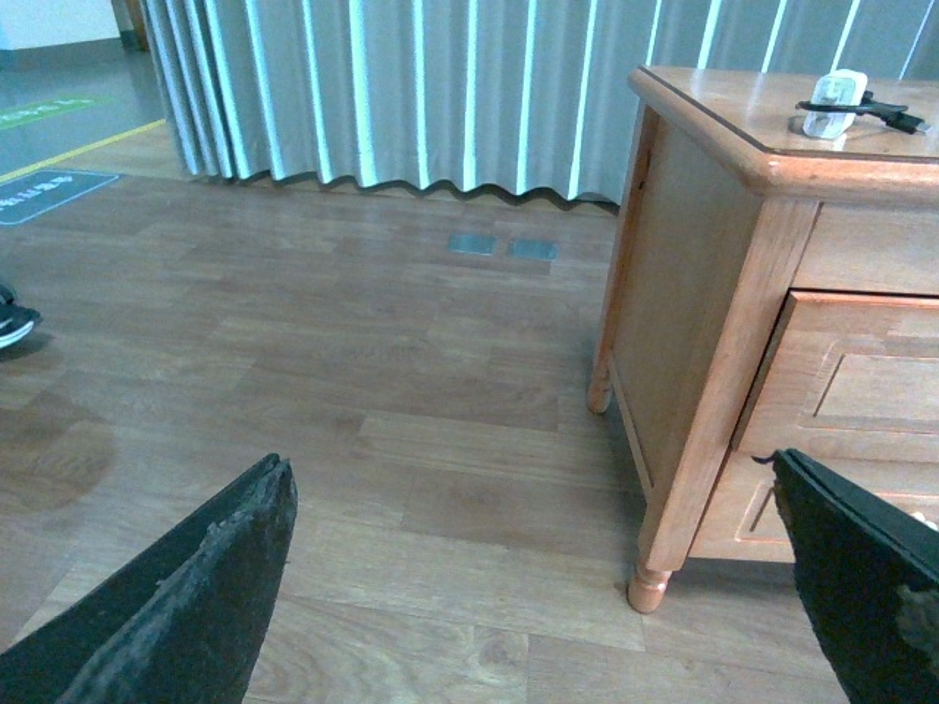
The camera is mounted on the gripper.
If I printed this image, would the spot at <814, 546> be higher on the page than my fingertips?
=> no
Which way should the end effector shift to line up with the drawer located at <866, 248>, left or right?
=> right
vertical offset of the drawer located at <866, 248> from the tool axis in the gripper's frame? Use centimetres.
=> down: 6.6 centimeters
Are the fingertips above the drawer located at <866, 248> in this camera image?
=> no
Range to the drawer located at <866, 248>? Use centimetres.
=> about 39.8 centimeters
